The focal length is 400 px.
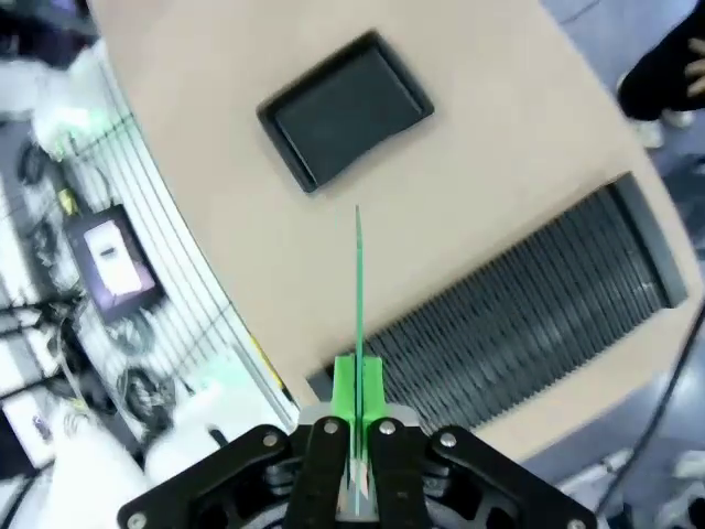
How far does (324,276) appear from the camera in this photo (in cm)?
51.8

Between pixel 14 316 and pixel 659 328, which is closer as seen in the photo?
pixel 659 328

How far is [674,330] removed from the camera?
16.38 inches

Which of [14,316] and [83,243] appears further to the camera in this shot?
[14,316]

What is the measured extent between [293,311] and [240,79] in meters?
0.344

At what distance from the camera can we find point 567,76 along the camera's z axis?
1.360ft

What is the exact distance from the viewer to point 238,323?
0.709 meters

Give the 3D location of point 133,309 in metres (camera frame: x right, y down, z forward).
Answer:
(-0.422, 0.065, 0.681)

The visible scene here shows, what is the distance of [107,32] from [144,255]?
1.537ft

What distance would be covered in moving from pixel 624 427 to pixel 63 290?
1988 mm

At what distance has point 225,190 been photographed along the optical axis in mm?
535

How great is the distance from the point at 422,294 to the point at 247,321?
24.9 cm

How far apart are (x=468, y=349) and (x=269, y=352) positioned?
275 mm

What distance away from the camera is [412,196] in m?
0.481

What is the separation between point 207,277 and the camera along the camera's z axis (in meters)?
0.711

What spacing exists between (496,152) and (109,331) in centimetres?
84.5

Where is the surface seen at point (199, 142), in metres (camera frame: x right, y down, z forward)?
(-0.226, -0.197, 0.535)

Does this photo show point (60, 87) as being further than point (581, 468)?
No

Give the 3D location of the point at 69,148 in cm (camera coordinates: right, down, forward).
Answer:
(-66.1, -29.8, 72.2)

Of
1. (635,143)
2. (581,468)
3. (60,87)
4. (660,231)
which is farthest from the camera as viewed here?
(581,468)

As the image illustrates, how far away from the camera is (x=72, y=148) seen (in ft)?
2.378

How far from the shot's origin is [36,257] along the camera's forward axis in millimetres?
796

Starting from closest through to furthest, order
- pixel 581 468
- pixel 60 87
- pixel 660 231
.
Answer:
1. pixel 660 231
2. pixel 60 87
3. pixel 581 468
